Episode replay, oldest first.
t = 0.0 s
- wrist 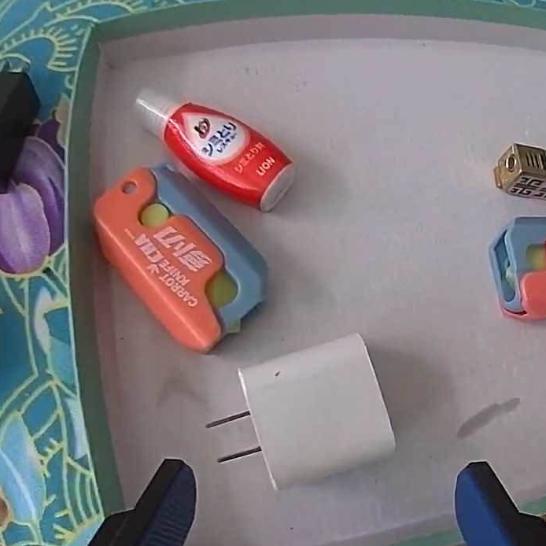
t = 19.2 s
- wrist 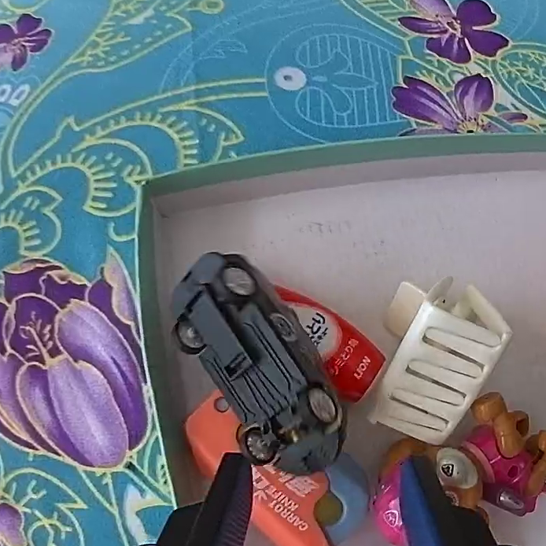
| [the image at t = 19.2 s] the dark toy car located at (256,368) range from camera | 14.7cm |
